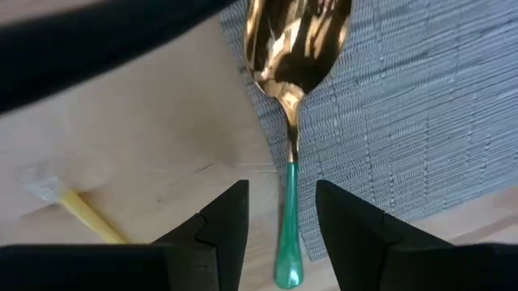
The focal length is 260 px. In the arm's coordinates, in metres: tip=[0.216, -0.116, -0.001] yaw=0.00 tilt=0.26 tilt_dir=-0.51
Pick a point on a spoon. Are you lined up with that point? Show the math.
Spoon: pixel (291, 121)
Where the gripper would land: (272, 169)
Gap right in the image ~ 0.008 m
Gap up in the image ~ 0.025 m
Image right, in the arm's axes = (cos(yaw), sin(yaw)) = (cos(0.00), sin(0.00)) = (1.000, 0.000)
Image up, in the arm's axes = (-sin(yaw), cos(yaw)) = (0.000, 1.000)
Move = gap right * image right + gap up * image up = 0.008 * (1.000, 0.000) + 0.025 * (0.000, 1.000) = (0.008, 0.025) m
New position = tip + move = (0.216, -0.116) + (0.008, 0.025) = (0.224, -0.091) m
Length of the move = sqrt(0.008**2 + 0.025**2) = 0.026 m
Lined up (within 0.02 m)? 0.026 >= 0.02, so no
